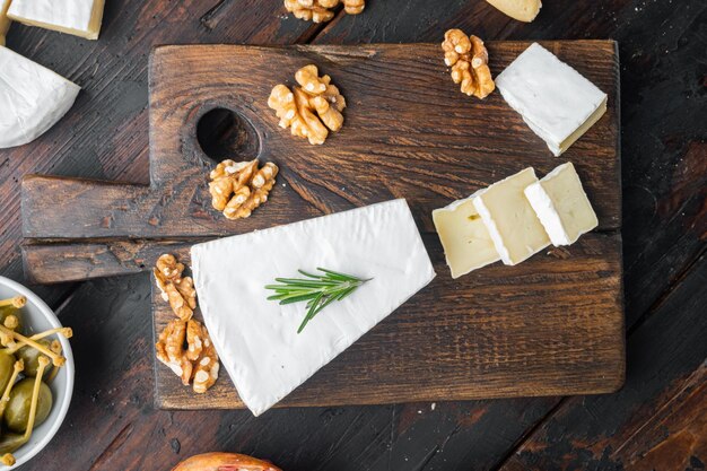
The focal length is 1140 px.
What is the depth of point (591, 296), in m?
0.670
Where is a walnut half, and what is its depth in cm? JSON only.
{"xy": [308, 105], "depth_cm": 65.2}
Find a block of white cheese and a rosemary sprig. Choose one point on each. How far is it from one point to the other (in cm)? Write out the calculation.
Block of white cheese: pixel (275, 324), depth ≈ 63.7 cm
Rosemary sprig: pixel (314, 290), depth ≈ 62.9 cm
Offset across the image ≈ 3.0 cm
Depth offset = 63.7 - 62.9 = 0.8 cm
Straight-line distance = √(offset across the image² + depth offset²) = √(3.0² + 0.8²) = 3.1 cm
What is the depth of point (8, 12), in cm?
67.5
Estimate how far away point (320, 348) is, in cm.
64.0
